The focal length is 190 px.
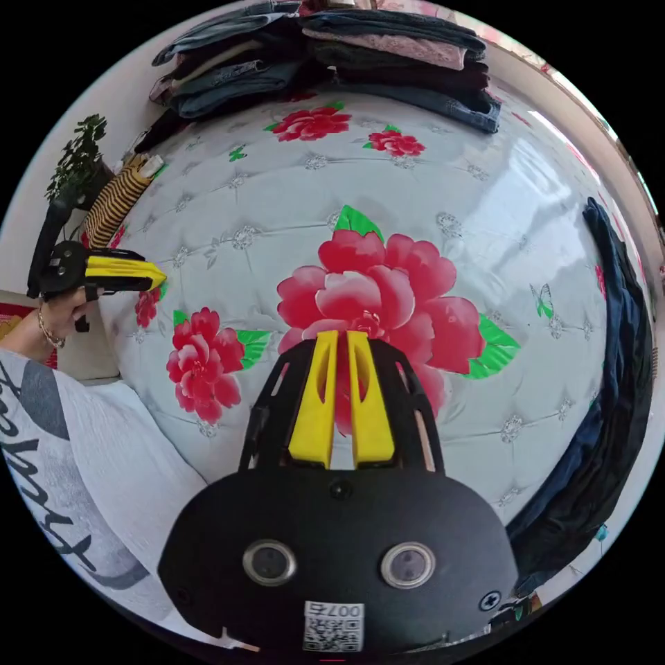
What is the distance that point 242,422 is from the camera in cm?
18.4

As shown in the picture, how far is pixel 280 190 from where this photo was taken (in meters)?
0.194

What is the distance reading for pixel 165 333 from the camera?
0.205 meters

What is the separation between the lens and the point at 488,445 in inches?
5.85

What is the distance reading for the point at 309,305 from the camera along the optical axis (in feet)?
0.591

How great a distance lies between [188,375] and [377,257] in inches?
9.96

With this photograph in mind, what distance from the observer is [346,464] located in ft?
0.560

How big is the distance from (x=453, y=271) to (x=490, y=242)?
7.3 centimetres

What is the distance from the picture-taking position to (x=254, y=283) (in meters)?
0.189

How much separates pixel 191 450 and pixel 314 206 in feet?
1.122

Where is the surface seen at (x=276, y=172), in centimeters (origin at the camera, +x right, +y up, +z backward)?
(-8.0, 22.5, -19.8)

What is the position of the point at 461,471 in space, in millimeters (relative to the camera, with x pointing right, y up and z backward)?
(133, -137, -150)

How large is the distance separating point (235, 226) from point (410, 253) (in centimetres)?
20.7

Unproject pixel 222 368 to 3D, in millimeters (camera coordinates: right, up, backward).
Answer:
(-123, -31, -189)

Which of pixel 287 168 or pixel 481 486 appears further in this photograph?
pixel 287 168

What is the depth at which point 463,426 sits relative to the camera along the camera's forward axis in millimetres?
154

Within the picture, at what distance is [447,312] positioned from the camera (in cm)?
16.4

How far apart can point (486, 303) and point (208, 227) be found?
34.7cm

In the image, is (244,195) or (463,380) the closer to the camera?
(463,380)

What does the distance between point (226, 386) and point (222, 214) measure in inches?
8.75
